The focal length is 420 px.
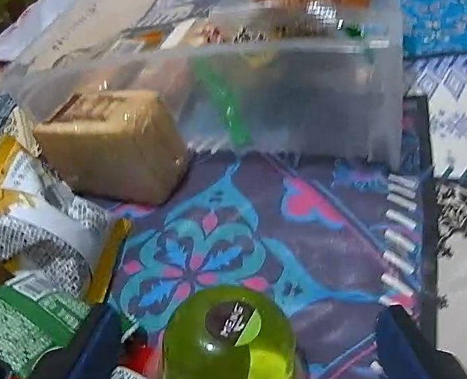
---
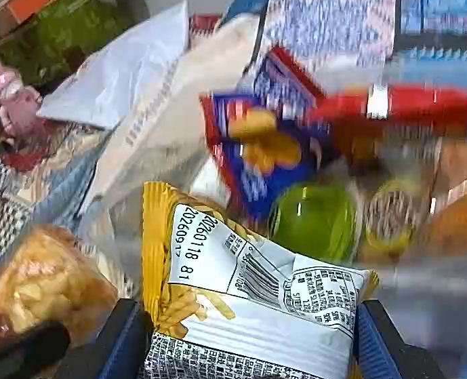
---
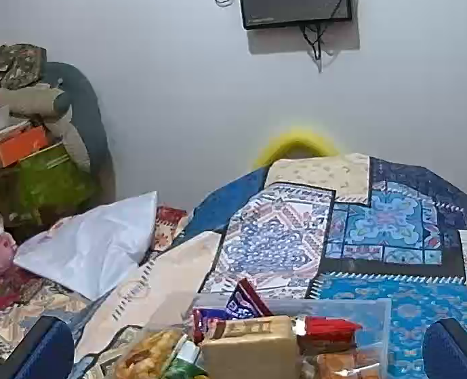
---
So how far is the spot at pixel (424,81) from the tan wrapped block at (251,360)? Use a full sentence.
The vector from the spot at pixel (424,81) to the tan wrapped block at (251,360) has a length of 133.1 centimeters.
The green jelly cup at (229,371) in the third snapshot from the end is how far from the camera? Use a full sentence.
The camera sees the green jelly cup at (229,371) in the third snapshot from the end at a depth of 11.6 centimeters.
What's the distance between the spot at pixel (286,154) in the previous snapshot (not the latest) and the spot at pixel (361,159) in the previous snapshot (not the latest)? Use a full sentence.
The Euclidean distance from the spot at pixel (286,154) in the previous snapshot (not the latest) to the spot at pixel (361,159) in the previous snapshot (not the latest) measures 4.5 centimeters.
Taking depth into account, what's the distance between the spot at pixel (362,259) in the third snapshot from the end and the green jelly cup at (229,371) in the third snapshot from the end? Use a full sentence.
The distance separating the spot at pixel (362,259) in the third snapshot from the end and the green jelly cup at (229,371) in the third snapshot from the end is roughly 8.0 centimeters.
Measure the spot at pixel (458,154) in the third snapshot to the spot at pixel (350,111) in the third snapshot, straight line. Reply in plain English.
Straight-line distance, the spot at pixel (458,154) in the third snapshot to the spot at pixel (350,111) in the third snapshot: 43.8 centimeters.
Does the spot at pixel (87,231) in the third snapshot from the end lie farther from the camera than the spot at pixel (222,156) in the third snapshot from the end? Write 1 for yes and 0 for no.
0
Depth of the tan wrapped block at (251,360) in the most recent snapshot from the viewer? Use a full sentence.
From the look of it, the tan wrapped block at (251,360) in the most recent snapshot is 31.8 centimeters from the camera.
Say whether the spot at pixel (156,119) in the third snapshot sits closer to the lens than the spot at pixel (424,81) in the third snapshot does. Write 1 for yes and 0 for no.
0
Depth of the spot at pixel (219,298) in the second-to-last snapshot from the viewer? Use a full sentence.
The estimated depth of the spot at pixel (219,298) in the second-to-last snapshot from the camera is 9.8 centimeters.
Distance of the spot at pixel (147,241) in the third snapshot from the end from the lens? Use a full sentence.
Relative to the camera, the spot at pixel (147,241) in the third snapshot from the end sits at a depth of 20.5 centimeters.
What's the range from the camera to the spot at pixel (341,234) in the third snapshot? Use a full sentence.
The spot at pixel (341,234) in the third snapshot has a depth from the camera of 67.4 centimeters.
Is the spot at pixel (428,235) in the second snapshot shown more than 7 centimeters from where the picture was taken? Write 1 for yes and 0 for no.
1
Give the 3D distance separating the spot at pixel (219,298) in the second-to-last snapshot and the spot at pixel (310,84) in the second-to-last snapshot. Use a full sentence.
Measured point to point, the spot at pixel (219,298) in the second-to-last snapshot and the spot at pixel (310,84) in the second-to-last snapshot are 20.1 centimeters apart.
